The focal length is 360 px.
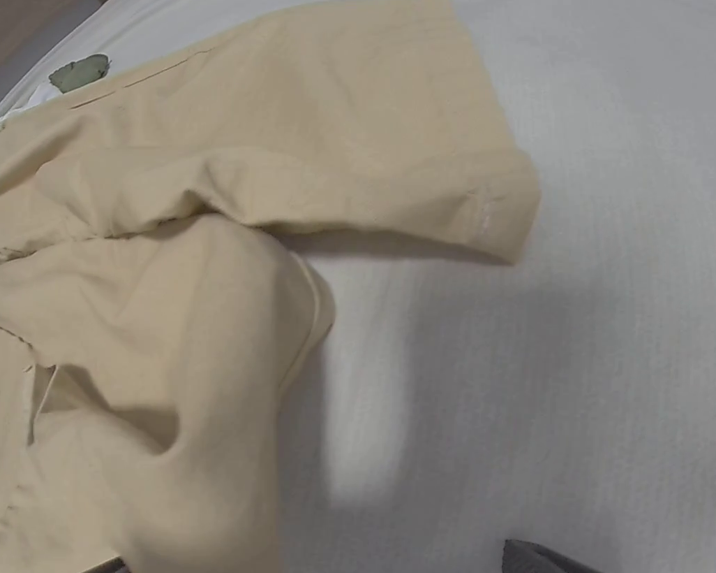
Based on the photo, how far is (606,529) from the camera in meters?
0.06

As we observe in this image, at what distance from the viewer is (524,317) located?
0.10 meters

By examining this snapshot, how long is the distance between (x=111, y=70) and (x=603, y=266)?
50.9 centimetres

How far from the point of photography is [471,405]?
90 millimetres

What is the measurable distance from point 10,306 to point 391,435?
220 millimetres

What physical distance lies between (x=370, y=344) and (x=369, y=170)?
0.07 meters

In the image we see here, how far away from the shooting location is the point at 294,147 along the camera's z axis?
16.1 centimetres

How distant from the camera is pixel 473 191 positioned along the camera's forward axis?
0.358 ft

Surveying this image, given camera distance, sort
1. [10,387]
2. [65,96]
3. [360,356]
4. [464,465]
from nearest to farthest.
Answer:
[464,465] → [360,356] → [10,387] → [65,96]

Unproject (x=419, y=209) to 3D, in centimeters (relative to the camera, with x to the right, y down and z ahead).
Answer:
(1.7, -2.2, 10.5)

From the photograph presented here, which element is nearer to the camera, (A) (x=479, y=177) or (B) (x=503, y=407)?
(B) (x=503, y=407)

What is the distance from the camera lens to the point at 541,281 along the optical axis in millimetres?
103

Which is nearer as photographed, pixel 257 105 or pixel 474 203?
pixel 474 203

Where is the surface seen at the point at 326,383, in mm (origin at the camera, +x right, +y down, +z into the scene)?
(-9, 28, 105)

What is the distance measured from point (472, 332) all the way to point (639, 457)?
0.06 meters

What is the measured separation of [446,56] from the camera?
173mm

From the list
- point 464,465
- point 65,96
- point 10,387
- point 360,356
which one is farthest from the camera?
point 65,96

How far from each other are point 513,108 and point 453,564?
0.544 ft

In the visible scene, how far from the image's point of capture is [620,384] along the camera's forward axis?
80mm

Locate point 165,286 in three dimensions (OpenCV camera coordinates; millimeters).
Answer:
(-64, -2, 112)

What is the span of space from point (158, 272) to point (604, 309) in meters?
0.14

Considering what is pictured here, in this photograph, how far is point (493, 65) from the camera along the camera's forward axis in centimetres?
16.5
